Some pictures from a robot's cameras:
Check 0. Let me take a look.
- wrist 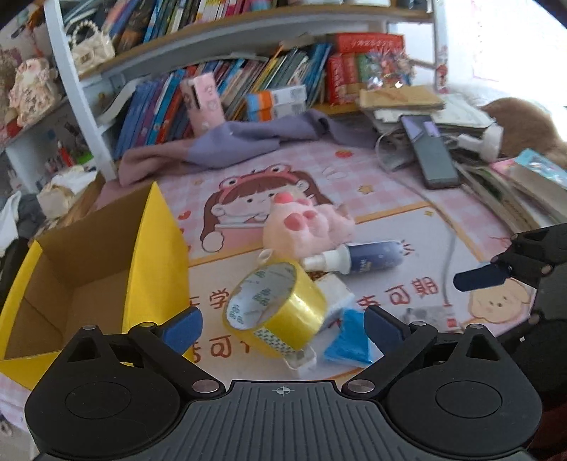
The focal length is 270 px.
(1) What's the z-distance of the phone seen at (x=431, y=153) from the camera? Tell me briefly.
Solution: 40cm or so.
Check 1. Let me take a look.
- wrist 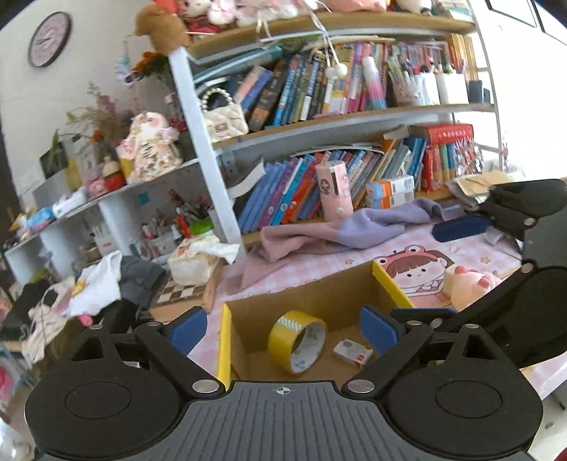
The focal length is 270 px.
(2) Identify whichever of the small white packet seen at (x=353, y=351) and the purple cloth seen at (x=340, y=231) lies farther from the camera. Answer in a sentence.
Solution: The purple cloth is farther.
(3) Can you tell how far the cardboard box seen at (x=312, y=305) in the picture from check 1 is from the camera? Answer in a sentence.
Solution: The depth is 39cm.
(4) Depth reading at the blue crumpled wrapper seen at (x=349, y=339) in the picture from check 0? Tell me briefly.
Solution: Depth: 23cm.
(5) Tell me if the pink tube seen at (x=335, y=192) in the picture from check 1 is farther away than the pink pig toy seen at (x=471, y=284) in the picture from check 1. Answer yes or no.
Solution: Yes.
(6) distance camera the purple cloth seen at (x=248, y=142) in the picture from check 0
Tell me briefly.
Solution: Roughly 54cm from the viewpoint.
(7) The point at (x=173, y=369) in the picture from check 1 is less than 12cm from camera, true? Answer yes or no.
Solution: Yes.
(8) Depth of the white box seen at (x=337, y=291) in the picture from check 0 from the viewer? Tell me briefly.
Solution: Somewhere near 25cm.
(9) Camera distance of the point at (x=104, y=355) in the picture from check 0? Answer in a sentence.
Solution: The point at (x=104, y=355) in the picture from check 0 sits about 6cm away.
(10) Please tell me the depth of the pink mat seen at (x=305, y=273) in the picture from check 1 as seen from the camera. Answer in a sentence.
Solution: Its depth is about 61cm.
